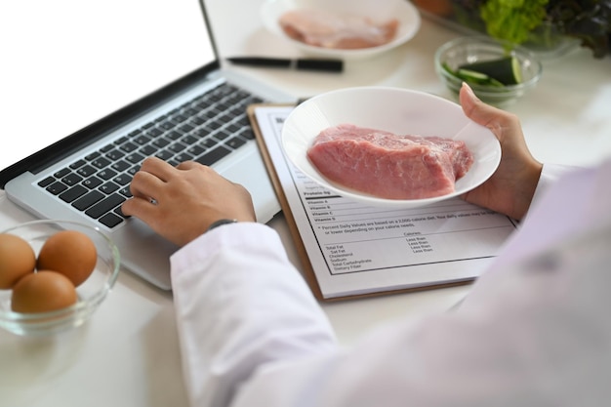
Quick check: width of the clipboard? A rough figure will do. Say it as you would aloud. twenty-one centimetres
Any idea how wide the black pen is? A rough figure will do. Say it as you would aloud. one centimetre
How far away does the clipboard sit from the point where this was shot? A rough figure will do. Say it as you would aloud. eighty-seven centimetres
